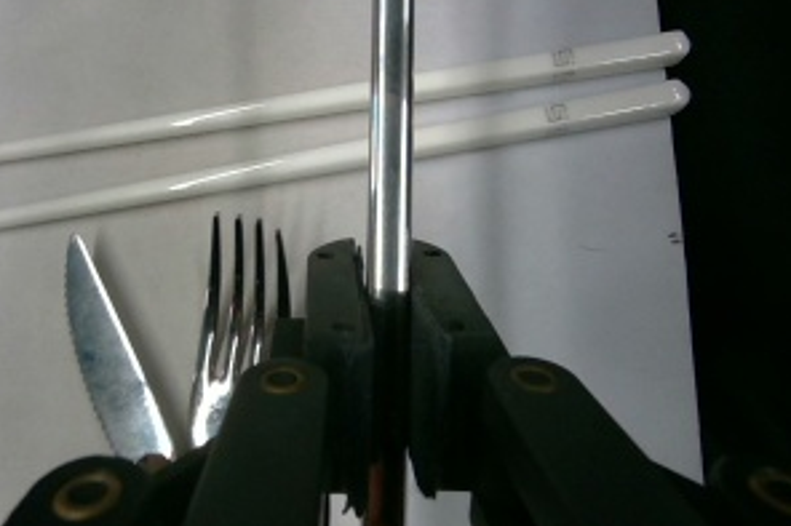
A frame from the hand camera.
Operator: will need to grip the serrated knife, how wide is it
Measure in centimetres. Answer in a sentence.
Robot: To fit around the serrated knife, the fingers should spread 1.3 cm.
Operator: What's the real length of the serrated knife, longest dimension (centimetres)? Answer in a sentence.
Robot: Taking its longest dimension, the serrated knife measures about 5.3 cm.
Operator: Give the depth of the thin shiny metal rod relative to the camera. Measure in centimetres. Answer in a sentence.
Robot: The thin shiny metal rod sits 9.2 cm from the camera.
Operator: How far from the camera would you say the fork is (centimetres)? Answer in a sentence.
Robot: In this image, the depth of the fork is roughly 14.9 cm.
